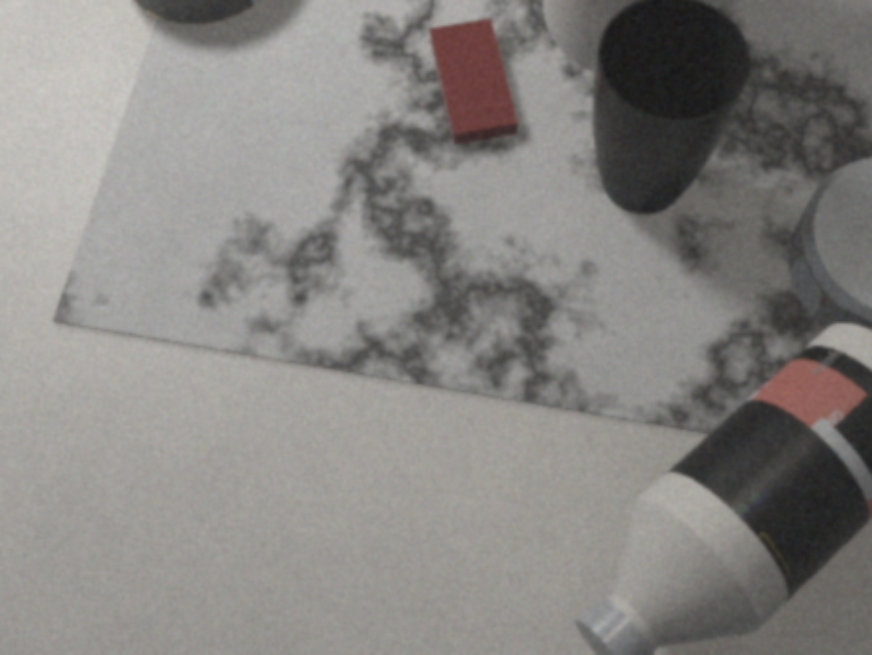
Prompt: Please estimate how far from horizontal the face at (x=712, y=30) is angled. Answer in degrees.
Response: 89

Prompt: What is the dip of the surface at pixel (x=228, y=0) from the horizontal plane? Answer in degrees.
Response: 90

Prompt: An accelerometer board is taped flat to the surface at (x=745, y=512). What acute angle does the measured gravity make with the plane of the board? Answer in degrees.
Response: 90

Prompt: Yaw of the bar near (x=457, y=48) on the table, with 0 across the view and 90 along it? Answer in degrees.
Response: 79

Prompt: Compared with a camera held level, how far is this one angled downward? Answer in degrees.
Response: 67

